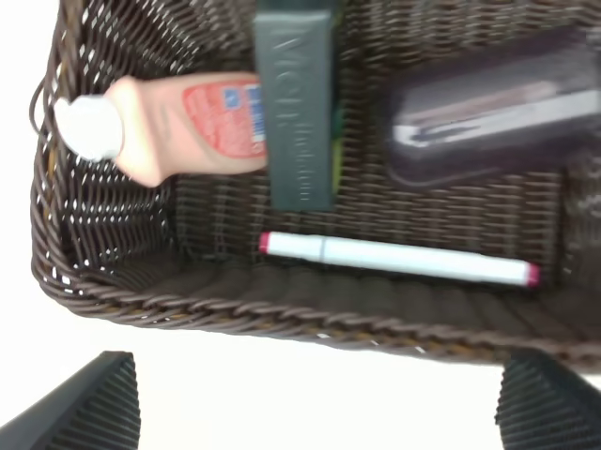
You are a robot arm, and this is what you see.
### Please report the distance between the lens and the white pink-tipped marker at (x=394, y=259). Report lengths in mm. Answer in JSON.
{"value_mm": 322}

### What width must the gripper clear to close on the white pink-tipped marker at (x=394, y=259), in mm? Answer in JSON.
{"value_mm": 15}

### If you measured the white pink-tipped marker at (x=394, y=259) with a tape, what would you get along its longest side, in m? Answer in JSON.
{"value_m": 0.158}

